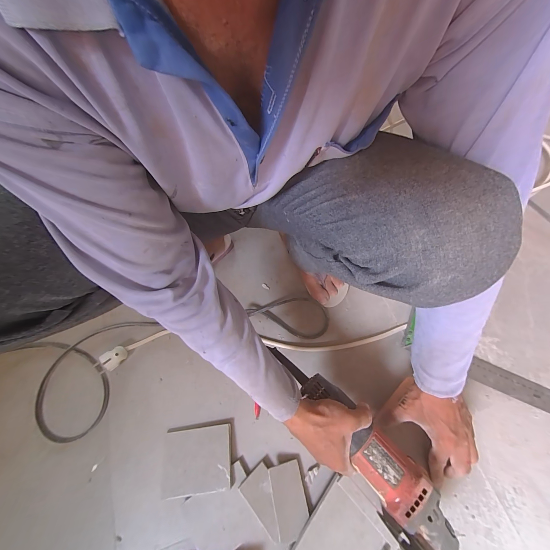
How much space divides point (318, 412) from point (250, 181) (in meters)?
0.289

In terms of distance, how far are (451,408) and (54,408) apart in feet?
2.189

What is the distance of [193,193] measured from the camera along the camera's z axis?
0.271 metres

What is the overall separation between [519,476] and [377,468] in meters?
0.296

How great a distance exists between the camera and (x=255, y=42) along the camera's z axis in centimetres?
16.5

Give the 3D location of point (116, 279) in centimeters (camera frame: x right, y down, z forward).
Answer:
(-16.2, 0.5, 25.5)

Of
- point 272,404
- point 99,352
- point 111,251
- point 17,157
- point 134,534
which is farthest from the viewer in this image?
point 99,352

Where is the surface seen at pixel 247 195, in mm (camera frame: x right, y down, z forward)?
(-32, -90, 286)

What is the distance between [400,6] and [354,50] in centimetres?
3.0

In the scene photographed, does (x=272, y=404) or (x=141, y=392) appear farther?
(x=141, y=392)

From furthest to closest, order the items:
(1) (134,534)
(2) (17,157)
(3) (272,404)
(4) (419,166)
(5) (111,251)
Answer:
(1) (134,534)
(3) (272,404)
(5) (111,251)
(4) (419,166)
(2) (17,157)

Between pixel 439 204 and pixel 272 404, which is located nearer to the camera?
pixel 439 204

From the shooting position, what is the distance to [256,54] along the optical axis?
173 millimetres

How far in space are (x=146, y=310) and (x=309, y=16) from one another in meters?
0.281

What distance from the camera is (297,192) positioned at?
0.982 ft

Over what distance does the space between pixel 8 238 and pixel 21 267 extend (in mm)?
26

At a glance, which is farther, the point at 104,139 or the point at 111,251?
the point at 111,251

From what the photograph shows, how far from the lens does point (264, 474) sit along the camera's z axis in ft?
1.331

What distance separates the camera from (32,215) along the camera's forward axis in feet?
0.745

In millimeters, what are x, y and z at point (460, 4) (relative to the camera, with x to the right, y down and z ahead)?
(108, -158, 147)

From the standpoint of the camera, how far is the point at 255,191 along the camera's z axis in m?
0.282

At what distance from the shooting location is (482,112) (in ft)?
0.622

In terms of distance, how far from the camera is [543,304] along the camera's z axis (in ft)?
1.688
